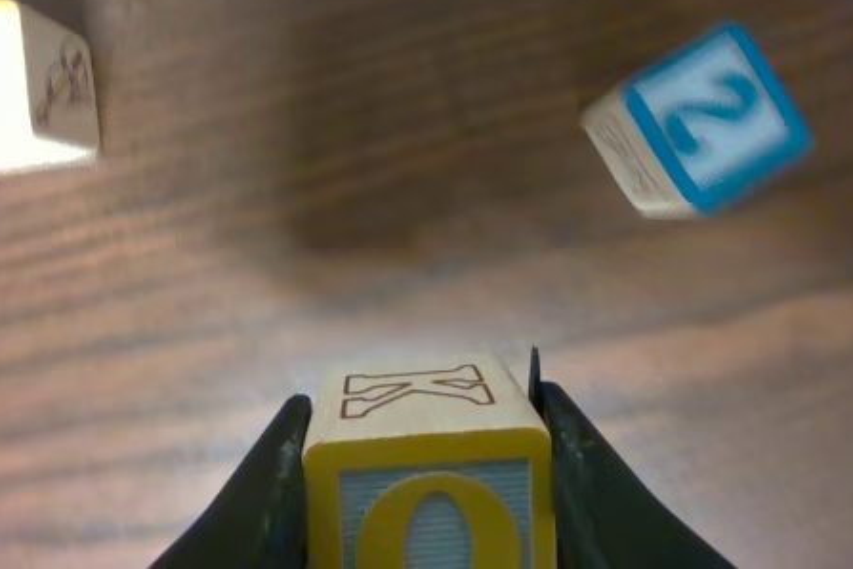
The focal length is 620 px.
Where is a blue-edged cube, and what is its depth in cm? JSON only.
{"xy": [699, 128], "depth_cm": 12.6}
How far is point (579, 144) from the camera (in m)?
0.156
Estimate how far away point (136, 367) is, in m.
0.154
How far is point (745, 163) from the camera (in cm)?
12.6
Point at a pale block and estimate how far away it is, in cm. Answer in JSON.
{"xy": [428, 447], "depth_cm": 7.5}
